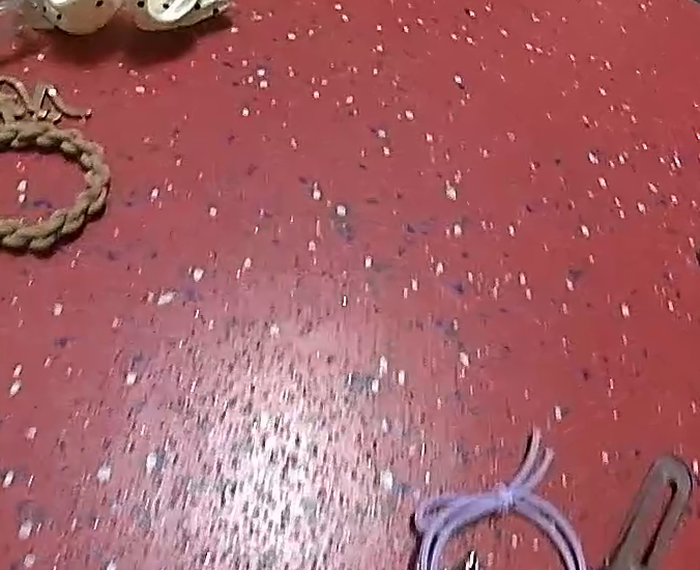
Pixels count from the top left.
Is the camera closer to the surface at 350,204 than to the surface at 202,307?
No.
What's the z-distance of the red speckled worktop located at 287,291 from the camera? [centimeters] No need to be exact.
17 centimetres.
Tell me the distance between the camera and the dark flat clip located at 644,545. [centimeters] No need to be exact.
15 centimetres.
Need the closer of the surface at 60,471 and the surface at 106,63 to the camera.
The surface at 60,471.
